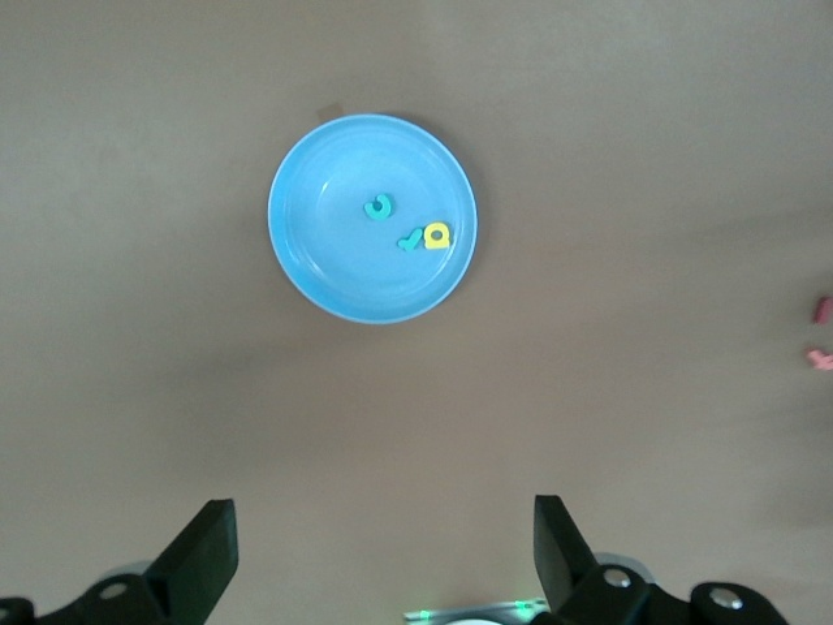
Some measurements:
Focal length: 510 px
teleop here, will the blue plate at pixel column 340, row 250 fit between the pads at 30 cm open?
yep
